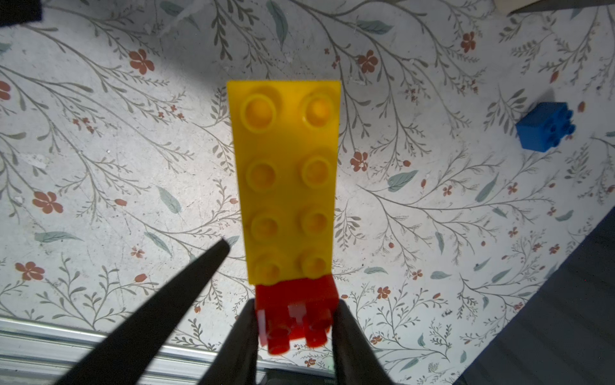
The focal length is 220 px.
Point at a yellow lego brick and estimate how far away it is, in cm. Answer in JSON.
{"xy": [285, 115], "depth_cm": 6.4}
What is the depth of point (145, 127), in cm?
15.8
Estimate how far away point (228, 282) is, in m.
0.22
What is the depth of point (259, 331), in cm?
8.4
